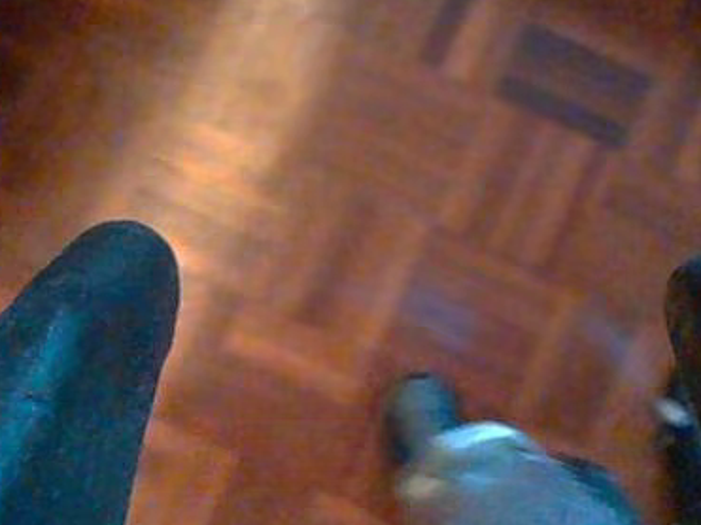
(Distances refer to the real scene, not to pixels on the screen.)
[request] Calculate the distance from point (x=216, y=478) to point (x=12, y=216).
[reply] ~0.287 metres
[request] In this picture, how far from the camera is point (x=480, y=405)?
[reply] I'd estimate 0.666 metres.
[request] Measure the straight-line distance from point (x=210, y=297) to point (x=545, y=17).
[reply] ~0.384 metres
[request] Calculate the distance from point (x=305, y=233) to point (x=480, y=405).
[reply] That's roughly 0.213 metres.
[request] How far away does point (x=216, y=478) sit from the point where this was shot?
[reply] 0.666 metres, roughly.
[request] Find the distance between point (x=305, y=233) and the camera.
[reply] 0.664 metres, roughly.
